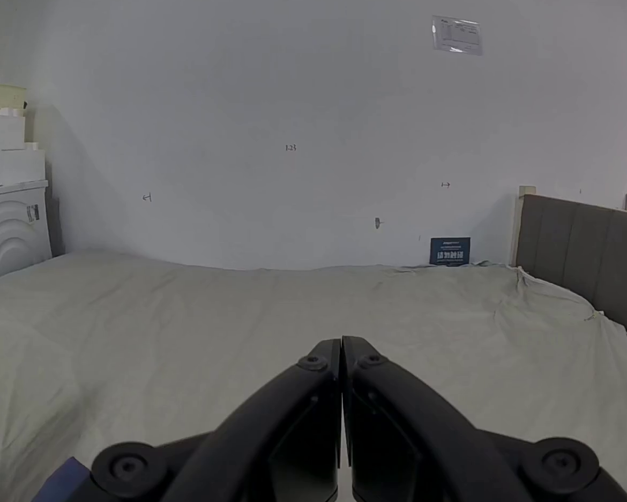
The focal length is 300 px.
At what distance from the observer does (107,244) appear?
1.284 metres

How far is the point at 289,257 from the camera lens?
122.2 cm

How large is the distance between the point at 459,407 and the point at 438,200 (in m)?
0.872

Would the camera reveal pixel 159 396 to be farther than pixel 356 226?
No

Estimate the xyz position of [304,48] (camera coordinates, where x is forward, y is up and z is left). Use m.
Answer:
(1.002, 0.777, 0.052)

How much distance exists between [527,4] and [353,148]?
1126 mm

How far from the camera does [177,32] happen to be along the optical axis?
3.300ft

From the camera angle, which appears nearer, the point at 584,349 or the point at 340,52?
the point at 584,349

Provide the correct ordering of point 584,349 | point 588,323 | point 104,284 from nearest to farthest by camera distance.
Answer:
point 584,349 < point 588,323 < point 104,284

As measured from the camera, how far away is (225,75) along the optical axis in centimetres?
105.1

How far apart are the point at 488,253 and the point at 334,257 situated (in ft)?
2.176

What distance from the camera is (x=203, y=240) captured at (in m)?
1.233

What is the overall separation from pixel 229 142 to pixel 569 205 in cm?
124.6

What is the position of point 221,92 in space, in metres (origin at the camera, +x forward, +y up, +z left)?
(1.070, 0.614, 0.382)

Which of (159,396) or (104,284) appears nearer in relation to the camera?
(159,396)

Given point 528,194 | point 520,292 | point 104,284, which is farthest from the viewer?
point 528,194

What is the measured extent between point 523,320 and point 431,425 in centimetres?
78.5

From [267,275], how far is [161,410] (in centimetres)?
68.4

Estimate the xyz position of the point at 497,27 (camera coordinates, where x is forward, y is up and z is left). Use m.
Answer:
(0.894, 0.945, -0.777)

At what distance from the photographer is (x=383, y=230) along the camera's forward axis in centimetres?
117.1

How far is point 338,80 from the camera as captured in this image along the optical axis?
1.029 metres

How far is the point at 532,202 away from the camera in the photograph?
93.0 centimetres

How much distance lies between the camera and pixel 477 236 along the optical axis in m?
1.150
